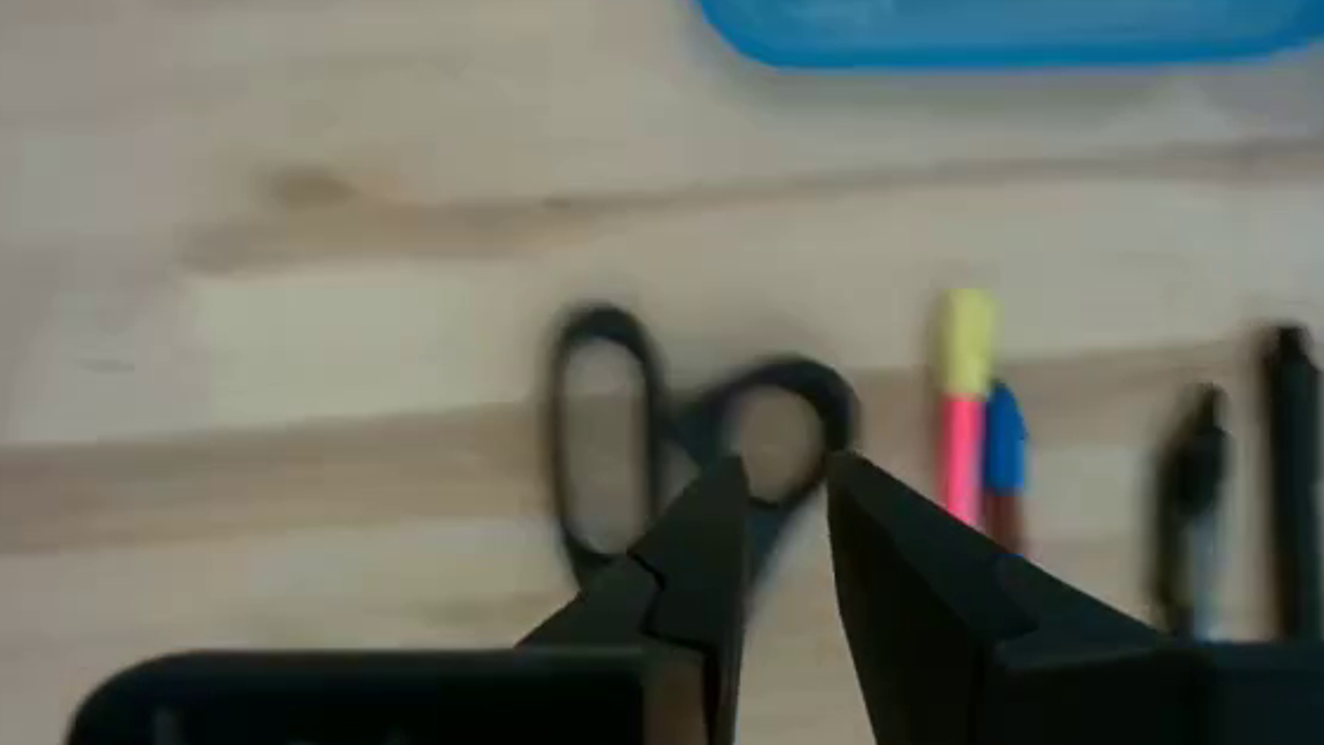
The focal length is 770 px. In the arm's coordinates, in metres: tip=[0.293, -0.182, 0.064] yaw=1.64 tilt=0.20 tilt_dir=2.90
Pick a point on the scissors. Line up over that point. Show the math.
Scissors: pixel (684, 436)
Spot straight below the gripper: (738, 389)
Gap right in the image ≈ -0.012 m
Gap up in the image ≈ -0.010 m
Image right, in the arm's axes = (cos(yaw), sin(yaw)) = (cos(1.64), sin(1.64)) = (-0.069, 0.998)
Image up, in the arm's axes = (-sin(yaw), cos(yaw)) = (-0.998, -0.069)
Move = gap right × image right + gap up × image up = -0.012 × (-0.069, 0.998) + (-0.010) × (-0.998, -0.069) = (0.011, -0.011) m
Goal = tip + move = (0.293, -0.182) + (0.011, -0.011) = (0.304, -0.193) m
Distance to move = √(0.011² + (-0.011)²) = 0.016 m
Already lined up (within 0.02 m)? 0.016 < 0.02, so yes
